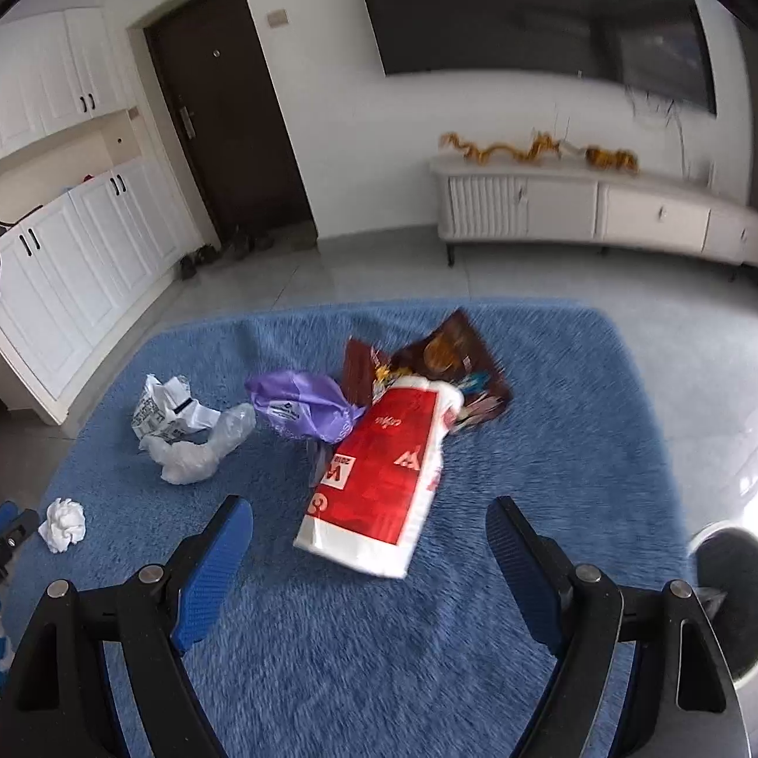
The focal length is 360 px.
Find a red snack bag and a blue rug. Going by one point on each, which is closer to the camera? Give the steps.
Red snack bag: pixel (369, 506), depth ~ 17.8 cm
Blue rug: pixel (318, 659), depth ~ 15.6 cm
Compare the depths: 15.6 < 17.8
Closer to the camera: blue rug
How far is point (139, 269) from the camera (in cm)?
173.4
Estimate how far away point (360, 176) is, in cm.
134.8
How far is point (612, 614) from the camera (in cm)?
5.2
